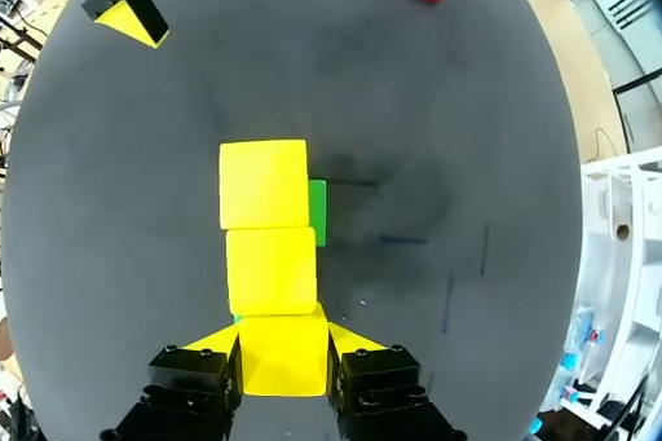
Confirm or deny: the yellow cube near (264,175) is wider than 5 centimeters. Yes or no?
No.
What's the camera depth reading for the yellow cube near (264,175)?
9.1 centimeters.
